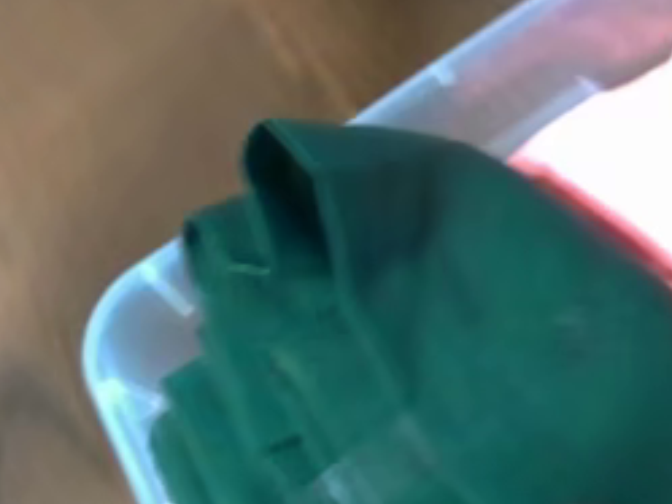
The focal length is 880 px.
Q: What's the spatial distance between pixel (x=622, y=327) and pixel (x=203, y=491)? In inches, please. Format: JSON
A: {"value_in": 4.6}
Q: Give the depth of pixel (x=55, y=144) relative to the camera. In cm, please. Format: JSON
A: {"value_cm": 48.9}
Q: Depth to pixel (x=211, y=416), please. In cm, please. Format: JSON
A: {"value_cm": 24.6}
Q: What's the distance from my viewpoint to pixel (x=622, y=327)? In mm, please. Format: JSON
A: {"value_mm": 217}
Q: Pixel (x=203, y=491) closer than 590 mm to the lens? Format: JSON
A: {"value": true}
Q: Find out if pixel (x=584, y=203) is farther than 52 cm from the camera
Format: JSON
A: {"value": false}
